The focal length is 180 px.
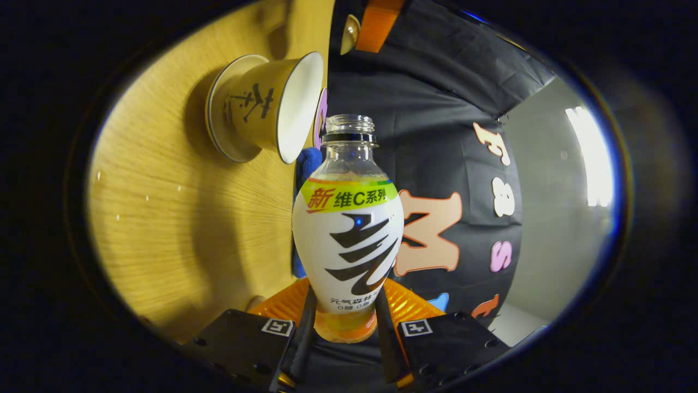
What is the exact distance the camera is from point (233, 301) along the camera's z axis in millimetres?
116

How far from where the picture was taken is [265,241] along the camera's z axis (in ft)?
0.74

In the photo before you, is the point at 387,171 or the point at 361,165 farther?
the point at 387,171

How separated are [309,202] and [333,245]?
24 millimetres

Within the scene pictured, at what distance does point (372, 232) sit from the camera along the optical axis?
7.2 centimetres

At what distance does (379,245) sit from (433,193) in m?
0.77

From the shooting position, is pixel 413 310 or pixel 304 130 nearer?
pixel 413 310

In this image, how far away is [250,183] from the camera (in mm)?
171

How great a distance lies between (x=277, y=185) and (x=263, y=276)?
0.538 ft

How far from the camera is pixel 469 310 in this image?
0.62 meters

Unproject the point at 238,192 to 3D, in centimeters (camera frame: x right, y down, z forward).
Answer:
(-10.8, -1.0, 14.7)

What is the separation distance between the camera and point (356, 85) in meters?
0.79

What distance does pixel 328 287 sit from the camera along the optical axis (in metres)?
0.09

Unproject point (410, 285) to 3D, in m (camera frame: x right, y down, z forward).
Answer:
(0.268, 0.410, 0.640)

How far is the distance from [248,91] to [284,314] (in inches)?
5.57

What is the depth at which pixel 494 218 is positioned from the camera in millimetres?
778

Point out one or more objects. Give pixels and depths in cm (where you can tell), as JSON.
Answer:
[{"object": "water bottle", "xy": [348, 234]}, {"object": "teacup", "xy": [272, 109], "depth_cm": 6.7}]
